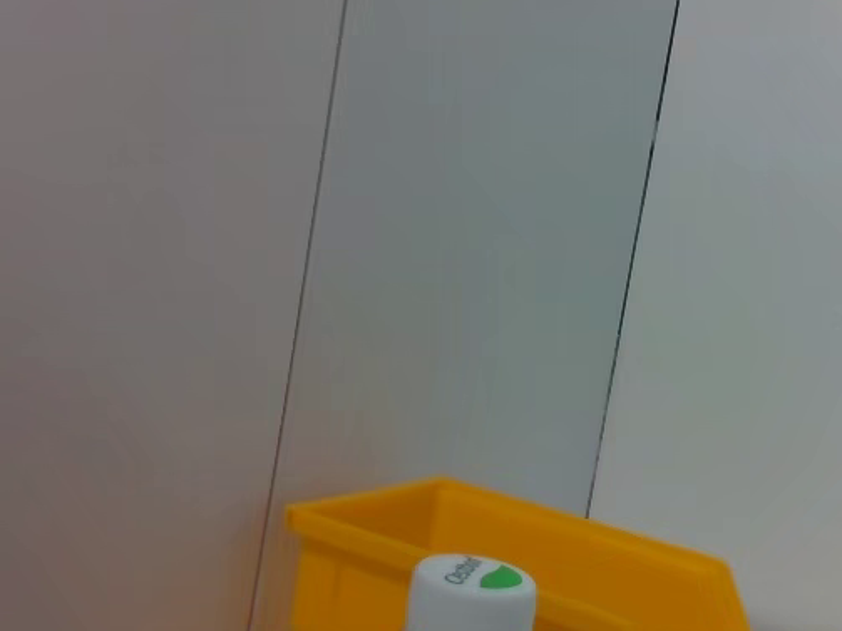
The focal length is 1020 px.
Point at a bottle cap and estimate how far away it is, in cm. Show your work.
Location: (471, 615)
Opposite edges: (408, 601), (533, 617)
Span in pixels = √((533 - 408)² + (617 - 601)²) = 126 px
Actual span ≈ 3.1 cm
Depth = focal length × actual span / span in pixels = 1020 × 3.1 / 126 = 25.1 cm
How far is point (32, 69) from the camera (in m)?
0.378
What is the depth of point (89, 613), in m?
0.450
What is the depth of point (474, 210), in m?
0.656
